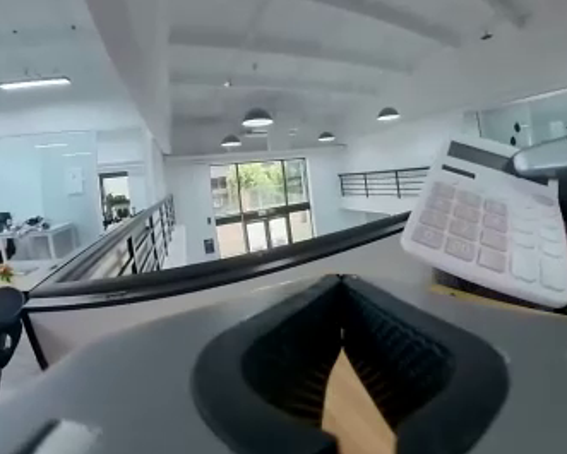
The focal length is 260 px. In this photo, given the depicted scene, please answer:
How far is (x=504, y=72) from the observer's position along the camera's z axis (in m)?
3.373

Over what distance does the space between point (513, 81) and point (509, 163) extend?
19.807 feet

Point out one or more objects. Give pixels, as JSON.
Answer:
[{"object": "calculator", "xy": [494, 228]}]

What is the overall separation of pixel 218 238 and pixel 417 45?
23.207 feet

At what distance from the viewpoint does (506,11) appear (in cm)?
223.9

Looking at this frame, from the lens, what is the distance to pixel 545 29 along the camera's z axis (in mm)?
2291

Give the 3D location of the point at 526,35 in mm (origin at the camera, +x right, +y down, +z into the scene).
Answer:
(4603, -3483, 2631)

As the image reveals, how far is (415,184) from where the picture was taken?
18.341ft

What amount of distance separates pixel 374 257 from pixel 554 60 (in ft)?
19.073

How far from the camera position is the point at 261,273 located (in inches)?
28.97

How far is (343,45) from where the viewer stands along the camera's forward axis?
422.3 cm

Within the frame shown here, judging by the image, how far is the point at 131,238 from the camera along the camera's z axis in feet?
6.226

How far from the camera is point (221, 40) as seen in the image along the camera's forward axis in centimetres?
366.3

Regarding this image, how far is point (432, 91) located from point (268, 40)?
154.91 inches

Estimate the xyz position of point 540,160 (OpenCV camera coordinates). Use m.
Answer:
(0.198, -0.040, 0.136)

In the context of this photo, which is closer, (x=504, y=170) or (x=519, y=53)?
(x=504, y=170)

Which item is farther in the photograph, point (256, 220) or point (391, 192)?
point (256, 220)

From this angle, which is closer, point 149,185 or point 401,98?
point 149,185
